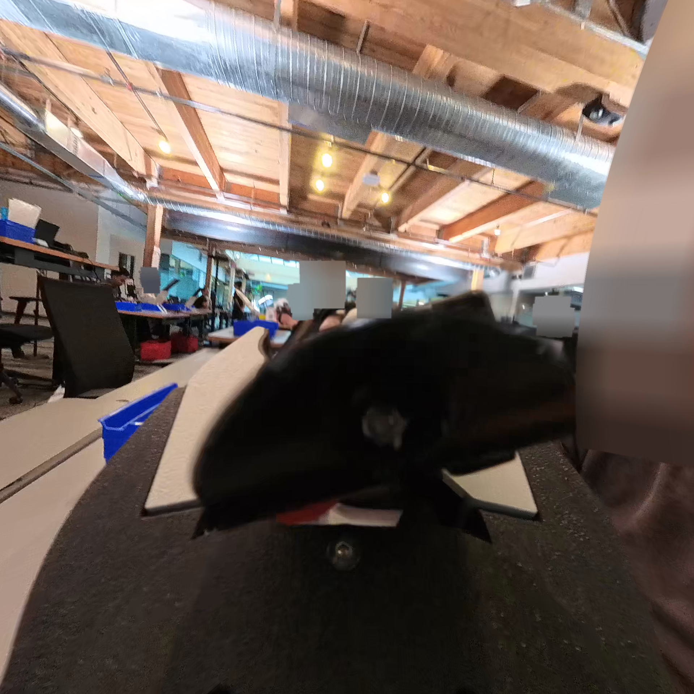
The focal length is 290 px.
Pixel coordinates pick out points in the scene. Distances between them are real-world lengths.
- direct distance pixel column 436, row 129–pixel column 72, row 653: 3.04 m
- camera depth of pixel column 436, row 129: 2.36 m
- more distant: pixel column 72, row 653 or pixel column 311, row 6: pixel column 311, row 6
- pixel column 174, row 92 distance from lens: 3.21 m
- pixel column 48, row 121 camera depth: 3.38 m
- which farther pixel column 128, row 105 vs pixel column 384, row 73: pixel column 128, row 105
